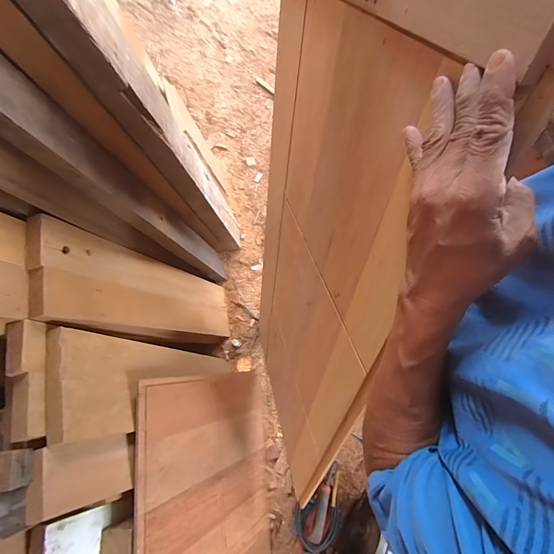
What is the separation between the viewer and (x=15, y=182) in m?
0.581

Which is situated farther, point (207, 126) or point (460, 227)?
point (207, 126)

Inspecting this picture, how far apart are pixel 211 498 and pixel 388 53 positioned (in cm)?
99.8

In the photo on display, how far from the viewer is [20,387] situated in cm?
58.9

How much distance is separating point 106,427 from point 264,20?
1.876 meters

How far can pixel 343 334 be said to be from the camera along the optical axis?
1.769ft

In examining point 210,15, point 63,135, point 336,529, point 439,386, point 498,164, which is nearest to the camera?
point 498,164

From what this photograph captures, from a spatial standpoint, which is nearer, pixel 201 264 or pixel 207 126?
pixel 201 264

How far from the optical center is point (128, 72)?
59.6 centimetres

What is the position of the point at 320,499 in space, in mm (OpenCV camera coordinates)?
(132, 682, 1071)

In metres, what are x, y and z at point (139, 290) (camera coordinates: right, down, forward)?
(-0.350, 0.034, 0.890)

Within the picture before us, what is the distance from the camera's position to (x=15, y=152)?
21.94 inches

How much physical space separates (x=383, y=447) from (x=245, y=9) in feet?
6.730

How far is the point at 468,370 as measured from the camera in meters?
0.277

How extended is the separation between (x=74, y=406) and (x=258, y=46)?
1.707 m

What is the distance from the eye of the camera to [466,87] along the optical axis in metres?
0.244

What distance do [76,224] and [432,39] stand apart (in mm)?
717

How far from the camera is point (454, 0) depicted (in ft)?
0.821

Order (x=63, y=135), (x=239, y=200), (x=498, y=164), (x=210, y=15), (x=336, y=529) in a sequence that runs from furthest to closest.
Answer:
(x=210, y=15) > (x=239, y=200) > (x=336, y=529) > (x=63, y=135) > (x=498, y=164)

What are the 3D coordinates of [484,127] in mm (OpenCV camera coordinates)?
(131, -95, 222)

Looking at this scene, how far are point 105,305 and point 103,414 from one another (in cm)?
22.6

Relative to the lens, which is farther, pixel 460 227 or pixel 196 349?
pixel 196 349

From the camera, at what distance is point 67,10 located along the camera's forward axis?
0.452m
